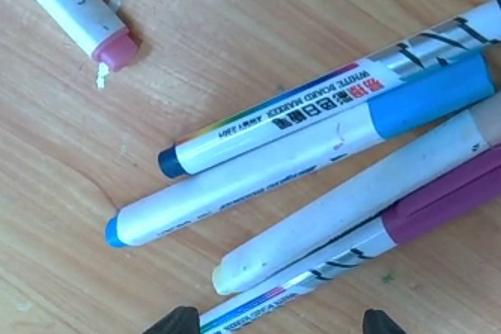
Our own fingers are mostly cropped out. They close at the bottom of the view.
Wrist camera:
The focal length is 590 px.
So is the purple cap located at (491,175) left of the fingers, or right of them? Right
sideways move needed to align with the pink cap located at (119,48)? 4.3 centimeters to the left
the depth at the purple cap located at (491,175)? Approximately 15.2 centimeters
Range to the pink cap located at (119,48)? Approximately 15.7 centimeters
